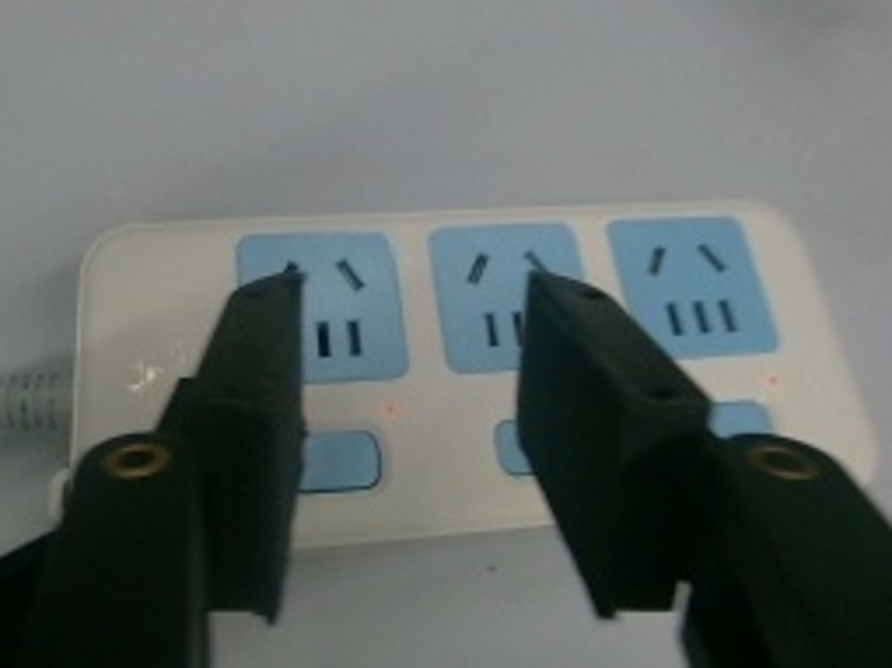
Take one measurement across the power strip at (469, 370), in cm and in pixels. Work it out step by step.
Physical span ≈ 6.8 cm
Edge pixels: (464, 215), (475, 529)
Span in the image = √((475 - 464)² + (529 - 215)²) = 314 px
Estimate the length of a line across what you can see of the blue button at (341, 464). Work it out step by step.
Physical span ≈ 1.1 cm
Edge pixels: (341, 431), (341, 491)
Span in the image = 491 - 431 = 60 px
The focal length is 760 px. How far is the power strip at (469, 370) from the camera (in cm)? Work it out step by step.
Depth = focal length × physical span / span in the image = 760 × 6.8 / 314 = 16.5 cm
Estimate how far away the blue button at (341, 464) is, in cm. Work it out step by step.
Depth = focal length × physical span / span in the image = 760 × 1.1 / 60 = 13.9 cm
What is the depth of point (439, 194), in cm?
21.1
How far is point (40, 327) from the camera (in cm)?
18.7
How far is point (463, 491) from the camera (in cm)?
14.9
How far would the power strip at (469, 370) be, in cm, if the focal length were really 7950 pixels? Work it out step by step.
Depth = focal length × physical span / span in the image = 7950 × 6.8 / 314 = 172.2 cm
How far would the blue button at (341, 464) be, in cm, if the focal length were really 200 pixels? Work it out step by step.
Depth = focal length × physical span / span in the image = 200 × 1.1 / 60 = 3.7 cm
